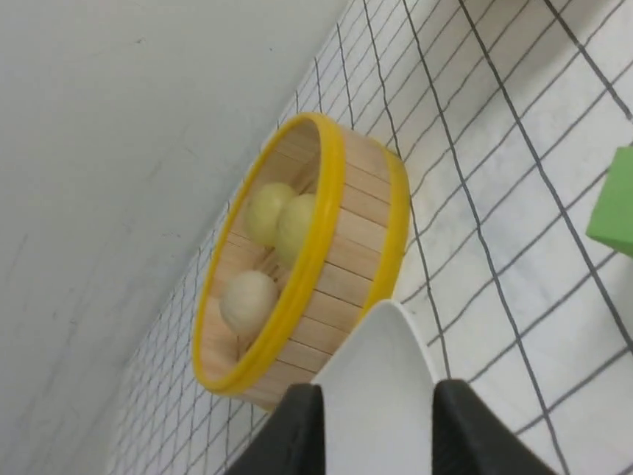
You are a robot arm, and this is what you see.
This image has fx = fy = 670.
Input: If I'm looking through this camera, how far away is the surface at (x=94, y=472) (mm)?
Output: 1081 mm
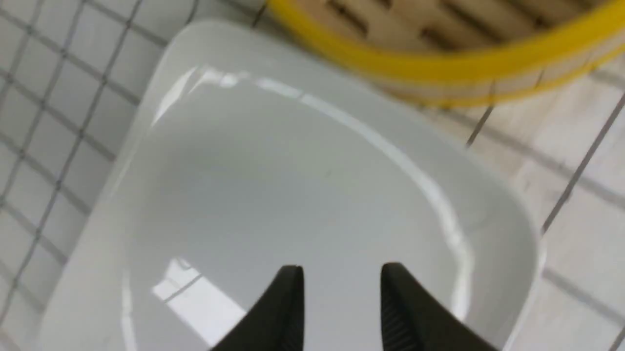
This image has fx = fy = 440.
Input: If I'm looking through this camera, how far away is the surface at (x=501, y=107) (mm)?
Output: 220 mm
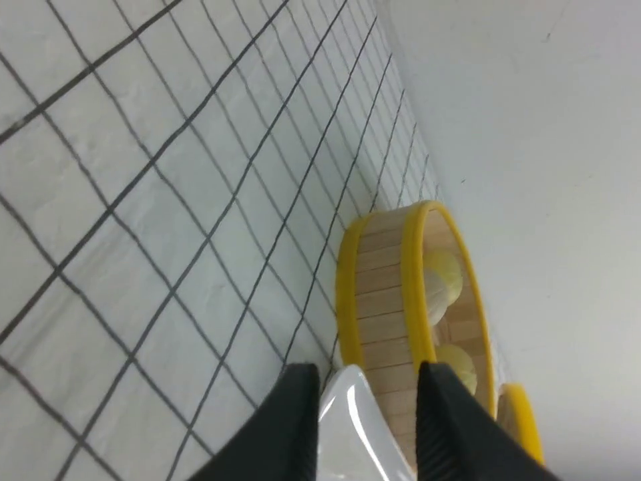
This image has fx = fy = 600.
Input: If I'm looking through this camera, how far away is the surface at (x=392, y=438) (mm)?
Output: 408 mm
